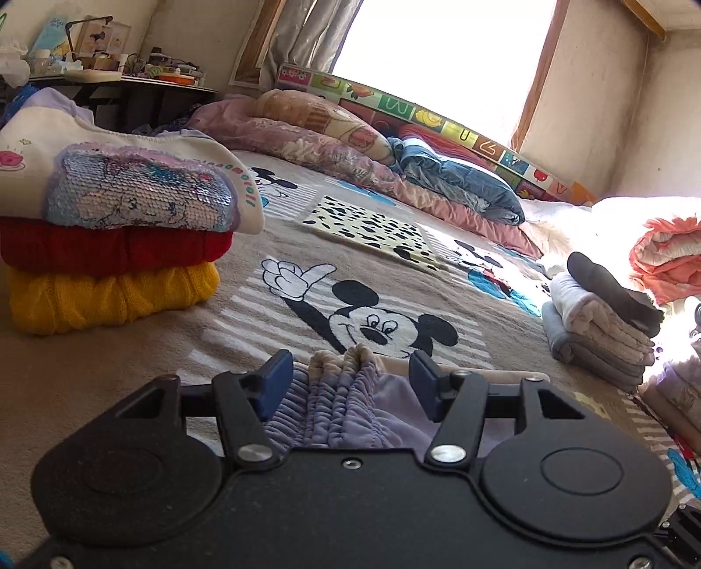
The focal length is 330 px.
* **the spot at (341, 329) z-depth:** 31.2cm
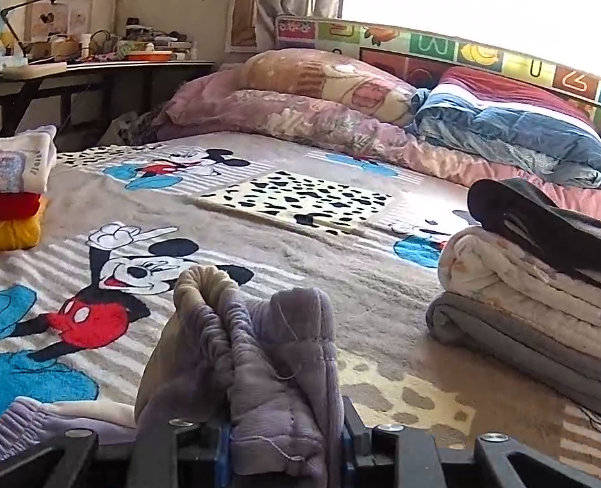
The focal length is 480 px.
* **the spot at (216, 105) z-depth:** 145.0cm
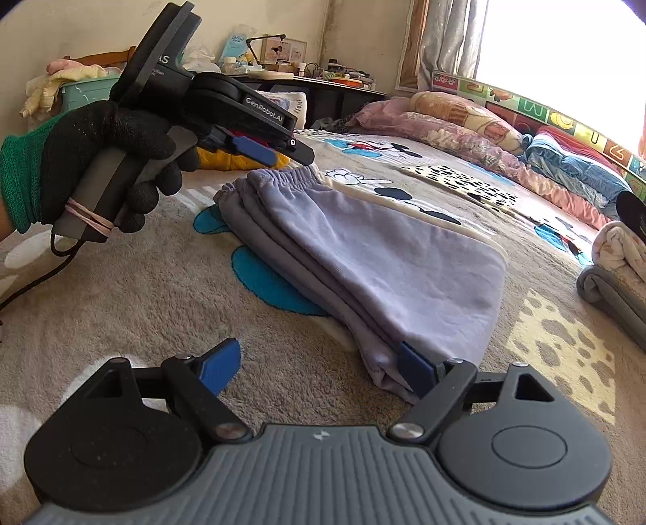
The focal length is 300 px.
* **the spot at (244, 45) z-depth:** 133.9cm
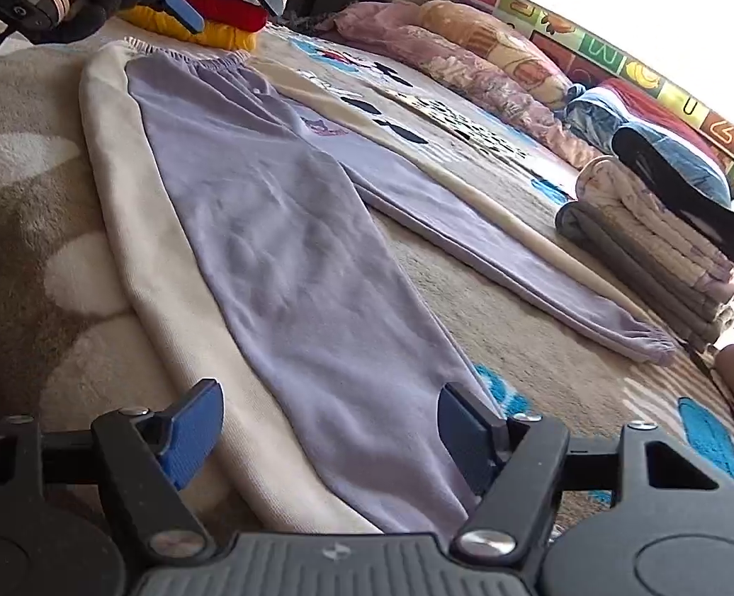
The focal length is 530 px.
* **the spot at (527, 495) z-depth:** 7.0cm
